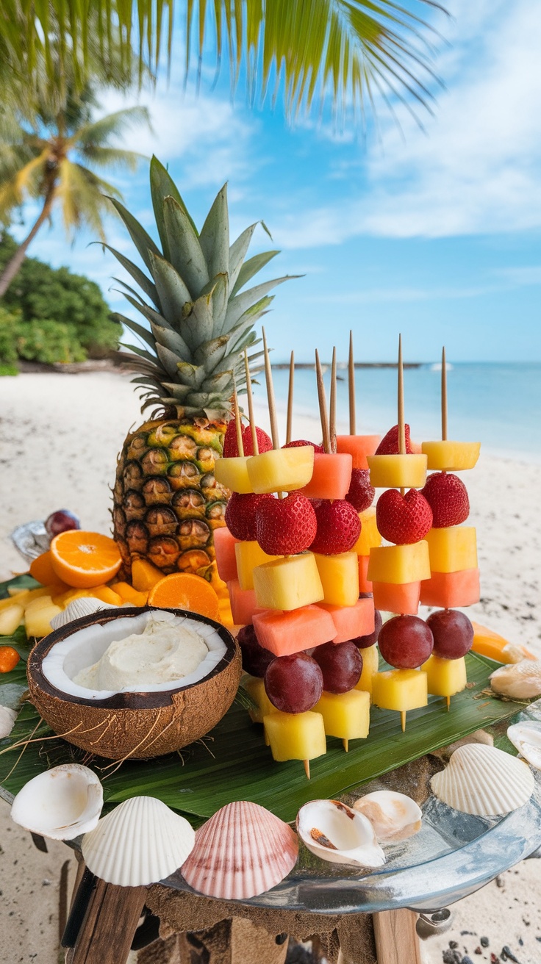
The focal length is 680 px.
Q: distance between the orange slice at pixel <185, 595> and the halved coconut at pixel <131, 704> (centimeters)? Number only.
20.4
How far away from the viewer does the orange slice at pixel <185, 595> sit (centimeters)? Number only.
54.8
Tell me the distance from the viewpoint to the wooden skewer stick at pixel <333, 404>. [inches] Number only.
14.6
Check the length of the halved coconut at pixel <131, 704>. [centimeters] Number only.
11.0
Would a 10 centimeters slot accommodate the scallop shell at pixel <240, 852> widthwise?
Yep.
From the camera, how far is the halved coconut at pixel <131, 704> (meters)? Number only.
0.345
